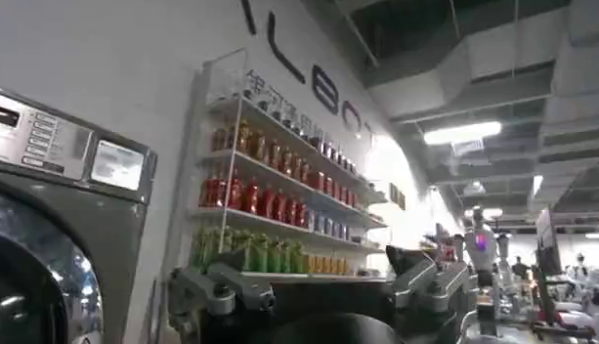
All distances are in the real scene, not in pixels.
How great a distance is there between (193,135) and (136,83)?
40.4 cm

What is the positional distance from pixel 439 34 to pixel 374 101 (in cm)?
131.4

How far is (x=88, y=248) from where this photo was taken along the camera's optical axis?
1.916 ft

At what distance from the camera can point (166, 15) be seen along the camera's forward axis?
1.915 m

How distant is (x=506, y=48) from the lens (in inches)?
176.93

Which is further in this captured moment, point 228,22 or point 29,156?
point 228,22

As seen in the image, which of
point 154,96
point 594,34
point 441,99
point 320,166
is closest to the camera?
point 154,96

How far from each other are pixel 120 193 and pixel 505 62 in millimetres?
5607

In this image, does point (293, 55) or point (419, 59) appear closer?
point (293, 55)

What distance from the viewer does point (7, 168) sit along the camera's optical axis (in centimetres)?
49.8

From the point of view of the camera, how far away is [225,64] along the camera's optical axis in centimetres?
205.5

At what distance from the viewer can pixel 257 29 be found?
8.820ft

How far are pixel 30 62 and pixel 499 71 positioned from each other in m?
5.703

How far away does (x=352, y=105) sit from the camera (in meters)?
4.396

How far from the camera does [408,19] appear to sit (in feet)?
14.993

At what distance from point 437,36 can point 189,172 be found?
14.004ft

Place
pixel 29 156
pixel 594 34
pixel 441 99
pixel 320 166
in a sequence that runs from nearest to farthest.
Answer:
pixel 29 156
pixel 320 166
pixel 594 34
pixel 441 99

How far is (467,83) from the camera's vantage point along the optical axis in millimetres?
5384

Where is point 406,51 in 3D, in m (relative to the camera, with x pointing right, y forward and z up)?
(1.590, 4.826, 1.798)

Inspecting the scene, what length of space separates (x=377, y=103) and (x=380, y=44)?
909 millimetres

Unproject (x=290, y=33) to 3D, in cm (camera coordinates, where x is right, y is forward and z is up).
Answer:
(-8.6, 317.9, 134.9)

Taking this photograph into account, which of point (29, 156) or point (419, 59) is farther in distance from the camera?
point (419, 59)

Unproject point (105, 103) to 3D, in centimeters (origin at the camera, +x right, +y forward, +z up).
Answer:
(-92.2, 153.7, 32.6)
